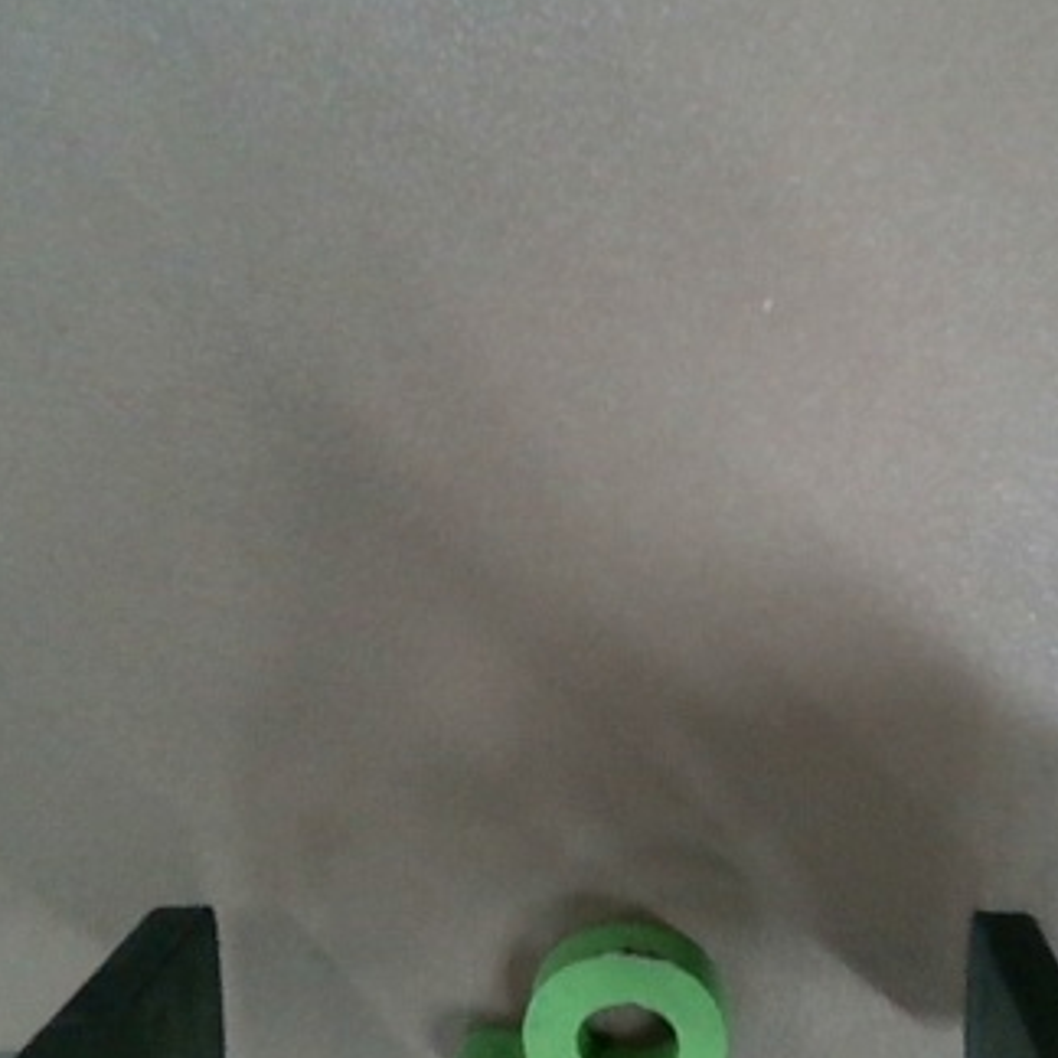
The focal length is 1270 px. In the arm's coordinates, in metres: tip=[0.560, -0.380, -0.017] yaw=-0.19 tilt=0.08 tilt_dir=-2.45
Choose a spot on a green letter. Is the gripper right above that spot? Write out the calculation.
Green letter: pixel (605, 1043)
Spot straight below the gripper: (593, 982)
Gap right in the picture ≈ 0.003 m
Gap up in the picture ≈ 0.000 m
Picture right, in the arm's axes = (cos(yaw), sin(yaw)) = (cos(-0.19), sin(-0.19)) = (0.982, -0.189)
Picture up, in the arm's axes = (-sin(yaw), cos(yaw)) = (0.189, 0.982)
Move = gap right · picture right + gap up · picture up = 0.003 · (0.982, -0.189) + 0.000 · (0.189, 0.982) = (0.003, -0.001) m
New position = tip + move = (0.560, -0.380) + (0.003, -0.001) = (0.563, -0.381) m
Length of the move = √(0.003² + (-0.001)²) = 0.003 m
Lined up (within 0.02 m)? 0.003 < 0.02, so yes
